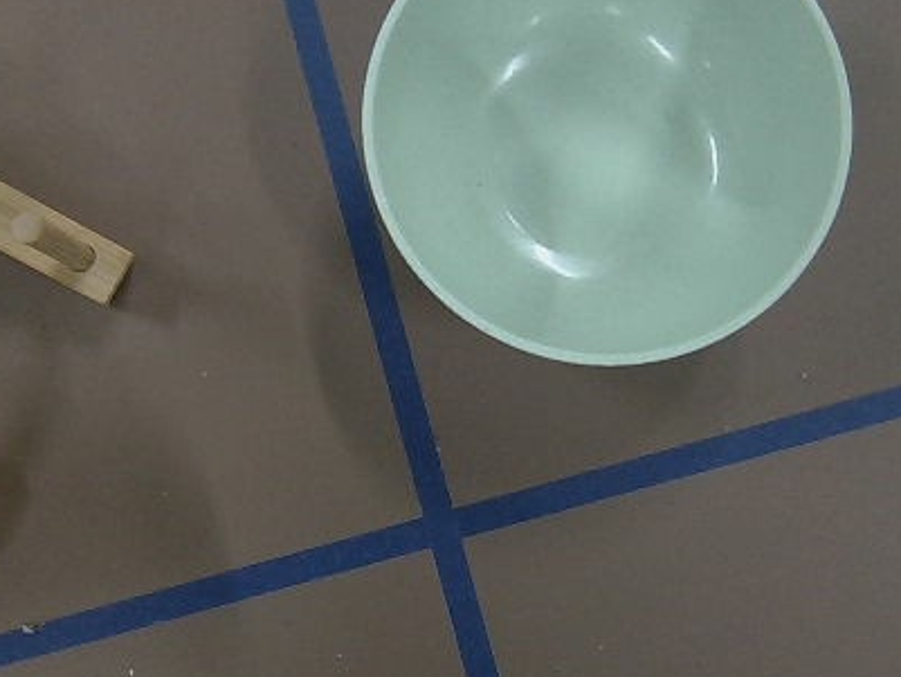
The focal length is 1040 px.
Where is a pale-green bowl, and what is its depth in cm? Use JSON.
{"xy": [607, 109], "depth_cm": 33.0}
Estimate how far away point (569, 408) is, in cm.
33.8
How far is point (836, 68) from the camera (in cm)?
28.5
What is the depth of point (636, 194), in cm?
32.9
